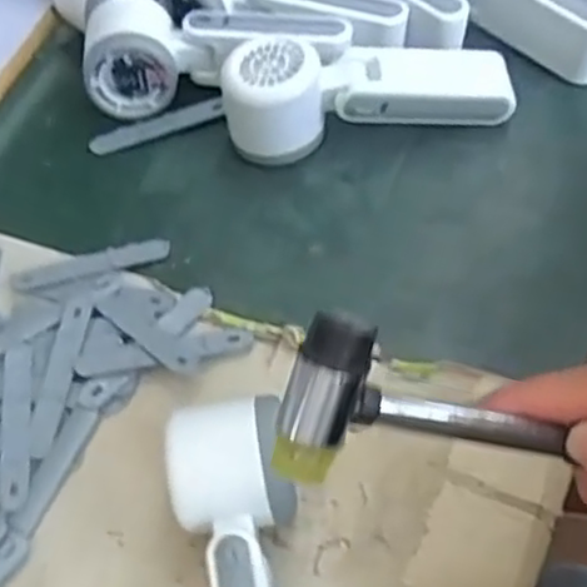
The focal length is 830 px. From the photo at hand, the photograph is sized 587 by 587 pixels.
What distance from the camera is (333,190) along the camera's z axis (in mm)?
514

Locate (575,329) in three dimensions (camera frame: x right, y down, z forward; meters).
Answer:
(0.143, 0.021, 0.447)

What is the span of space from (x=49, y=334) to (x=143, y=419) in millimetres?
77

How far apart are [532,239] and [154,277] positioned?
209 millimetres

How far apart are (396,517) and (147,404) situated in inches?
5.46

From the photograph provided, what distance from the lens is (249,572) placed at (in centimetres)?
33.0

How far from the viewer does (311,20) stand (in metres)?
0.540

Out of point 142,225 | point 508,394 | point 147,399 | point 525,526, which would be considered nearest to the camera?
point 508,394

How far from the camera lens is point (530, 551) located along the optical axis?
377 millimetres

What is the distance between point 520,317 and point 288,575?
0.184 m

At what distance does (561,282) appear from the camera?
466 millimetres

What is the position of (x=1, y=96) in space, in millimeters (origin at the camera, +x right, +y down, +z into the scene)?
(-198, -131, 571)

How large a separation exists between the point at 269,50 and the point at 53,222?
163 mm

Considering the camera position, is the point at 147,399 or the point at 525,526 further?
the point at 147,399

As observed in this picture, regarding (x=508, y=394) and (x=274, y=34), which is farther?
(x=274, y=34)

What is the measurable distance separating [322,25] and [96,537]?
1.097 feet

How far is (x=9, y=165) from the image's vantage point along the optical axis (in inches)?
21.32

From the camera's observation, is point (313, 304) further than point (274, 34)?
No

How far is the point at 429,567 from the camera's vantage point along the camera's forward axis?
1.218ft

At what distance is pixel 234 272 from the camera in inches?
18.94

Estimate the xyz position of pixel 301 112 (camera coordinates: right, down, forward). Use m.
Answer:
(0.002, -0.104, 0.519)

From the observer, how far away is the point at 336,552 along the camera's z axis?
0.377 m

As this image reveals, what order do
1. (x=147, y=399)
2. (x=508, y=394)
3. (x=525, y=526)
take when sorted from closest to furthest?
(x=508, y=394), (x=525, y=526), (x=147, y=399)
